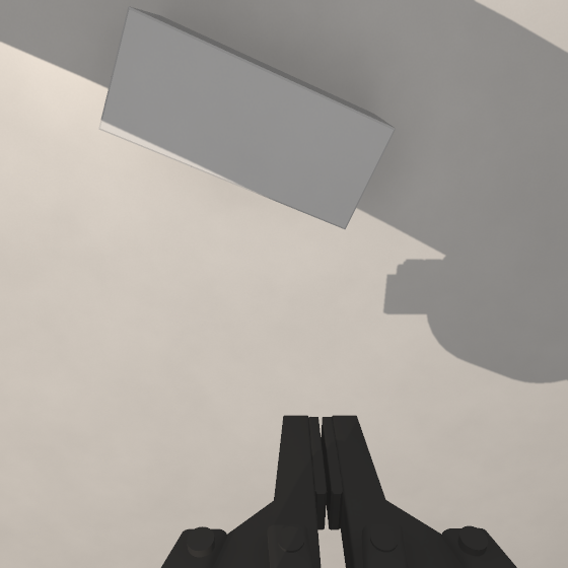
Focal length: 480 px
### Estimate how far from the lens the block at (240, 119) is. [m]
0.185 meters.

### Pick the nearer of the spot at (21, 107) and the spot at (469, 505).
The spot at (21, 107).

### I'm trying to tell which is farther from the camera, the spot at (247, 493) or the spot at (305, 294).
The spot at (247, 493).

